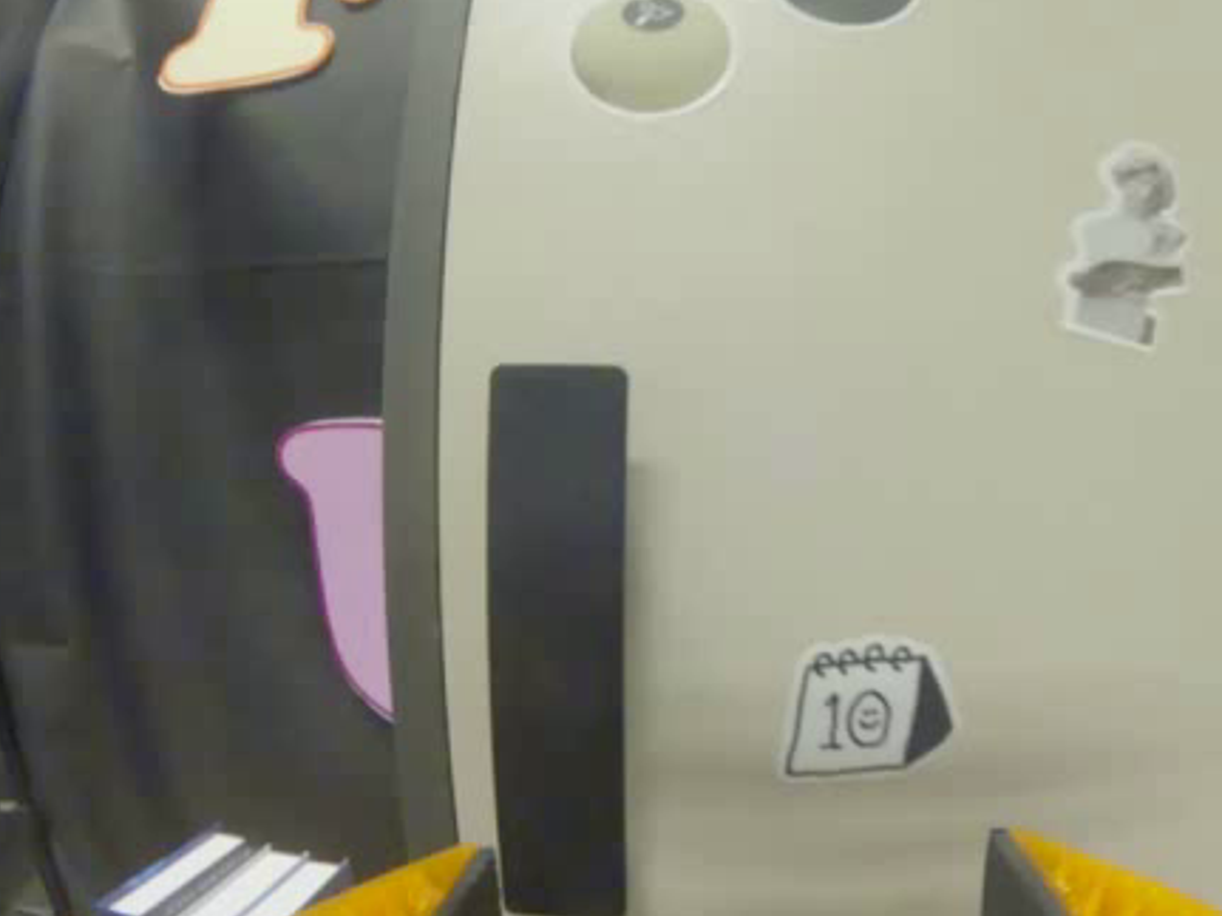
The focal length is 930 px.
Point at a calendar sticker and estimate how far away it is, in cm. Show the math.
Position in the image: (871, 707)
Edges: (793, 710), (949, 698)
Apparent span = sqrt((949 - 793)^2 + (710 - 698)^2) = 156 px
Physical span ≈ 3.8 cm
Distance = focal length * physical span / apparent span = 930 * 3.8 / 156 = 22.7 cm
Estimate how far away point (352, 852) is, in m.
0.645
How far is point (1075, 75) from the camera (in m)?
0.209
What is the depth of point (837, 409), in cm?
20.9
